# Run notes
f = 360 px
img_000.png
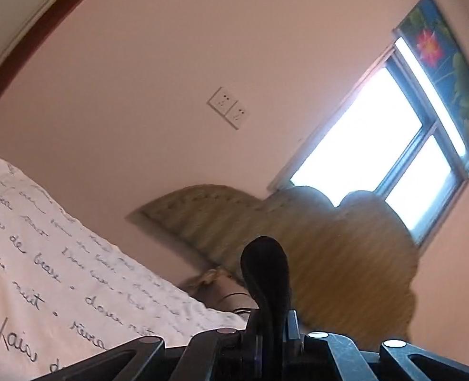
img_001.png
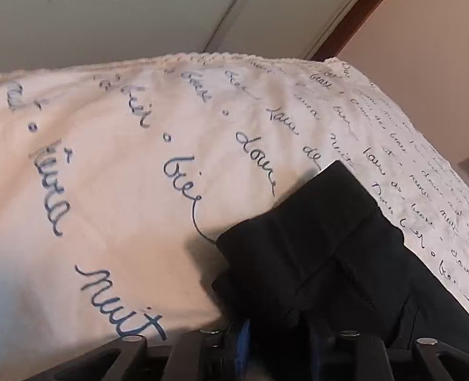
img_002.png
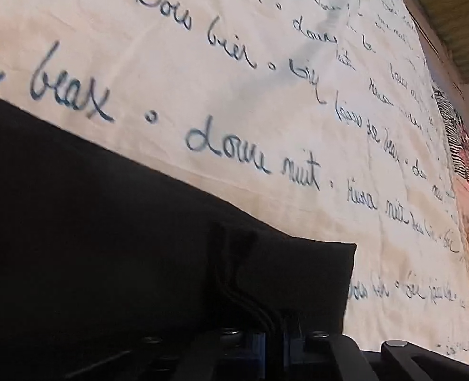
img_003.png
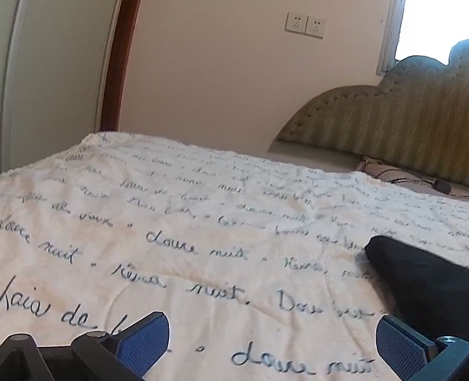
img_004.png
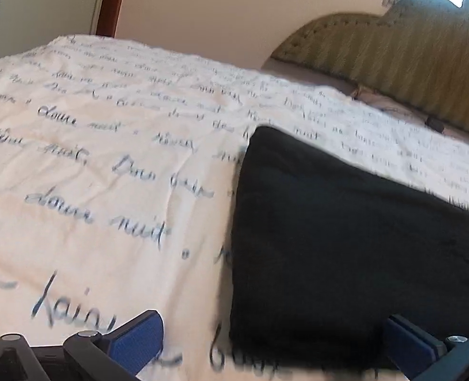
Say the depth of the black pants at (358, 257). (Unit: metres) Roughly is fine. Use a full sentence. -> From the lens, the black pants at (358, 257) are about 0.2 m away.
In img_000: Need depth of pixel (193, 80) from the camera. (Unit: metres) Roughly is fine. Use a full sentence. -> Relative to the camera, pixel (193, 80) sits at a depth of 1.3 m.
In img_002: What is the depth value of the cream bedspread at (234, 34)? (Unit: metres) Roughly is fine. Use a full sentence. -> The camera's distance to the cream bedspread at (234, 34) comes out to 0.2 m.
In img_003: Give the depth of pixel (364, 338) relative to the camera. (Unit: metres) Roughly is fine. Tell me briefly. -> The distance between the lens and pixel (364, 338) is 0.2 m.
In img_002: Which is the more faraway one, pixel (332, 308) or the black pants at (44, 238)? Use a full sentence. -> Between pixel (332, 308) and the black pants at (44, 238), the one lying at greater depth is pixel (332, 308).
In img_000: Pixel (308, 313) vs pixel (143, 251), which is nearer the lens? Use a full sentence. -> Between pixel (308, 313) and pixel (143, 251), the one that comes first in depth is pixel (143, 251).
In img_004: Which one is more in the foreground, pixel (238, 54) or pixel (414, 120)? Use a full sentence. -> For pixel (238, 54) versus pixel (414, 120), closer to the camera is pixel (414, 120).
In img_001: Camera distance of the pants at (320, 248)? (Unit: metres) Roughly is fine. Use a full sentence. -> The camera is separated from the pants at (320, 248) by 0.2 m.
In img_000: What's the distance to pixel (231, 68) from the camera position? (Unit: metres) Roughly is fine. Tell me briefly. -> Looking through the camera, pixel (231, 68) is about 1.4 m away.
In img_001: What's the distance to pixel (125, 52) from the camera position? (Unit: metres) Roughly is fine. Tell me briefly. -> Measured from the camera, pixel (125, 52) is 0.7 m away.
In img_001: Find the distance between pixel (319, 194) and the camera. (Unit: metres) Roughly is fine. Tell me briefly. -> Pixel (319, 194) appears at a camera distance of 0.2 m.
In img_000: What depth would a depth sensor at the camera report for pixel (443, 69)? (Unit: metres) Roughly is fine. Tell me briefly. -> Looking through the camera, pixel (443, 69) is about 1.8 m away.
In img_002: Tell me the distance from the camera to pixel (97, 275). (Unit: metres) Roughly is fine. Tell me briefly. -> Measured from the camera, pixel (97, 275) is 0.1 m away.
